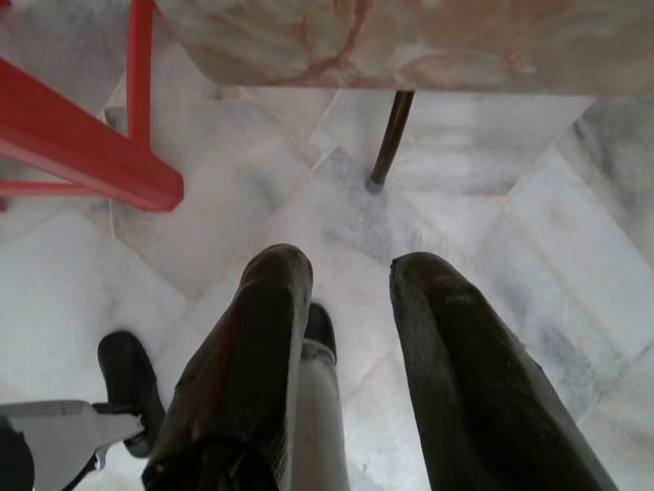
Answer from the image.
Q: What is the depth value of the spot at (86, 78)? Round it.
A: approximately 0.69 metres
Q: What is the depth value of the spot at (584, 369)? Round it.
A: approximately 0.65 metres
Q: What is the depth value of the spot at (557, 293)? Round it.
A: approximately 0.66 metres
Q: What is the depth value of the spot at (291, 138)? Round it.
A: approximately 0.67 metres
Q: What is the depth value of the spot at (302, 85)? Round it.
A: approximately 0.41 metres
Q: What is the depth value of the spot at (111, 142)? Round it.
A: approximately 0.50 metres
